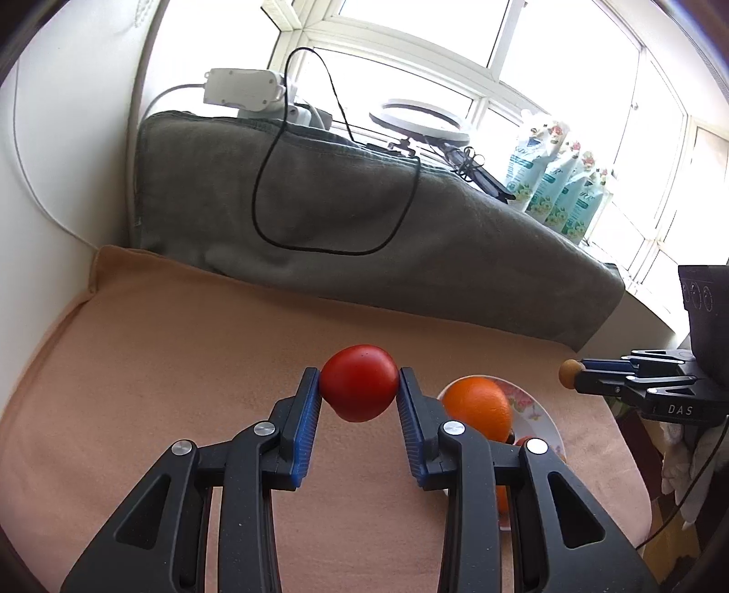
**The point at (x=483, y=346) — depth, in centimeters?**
37.2 centimeters.

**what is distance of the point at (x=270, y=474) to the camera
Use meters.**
0.063 meters.

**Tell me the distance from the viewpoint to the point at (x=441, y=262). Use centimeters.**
31.1 centimeters.

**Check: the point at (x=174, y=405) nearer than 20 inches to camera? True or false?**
True.

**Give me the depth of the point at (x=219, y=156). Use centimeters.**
24.5 centimeters.

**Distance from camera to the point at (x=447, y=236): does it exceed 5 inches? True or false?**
True.

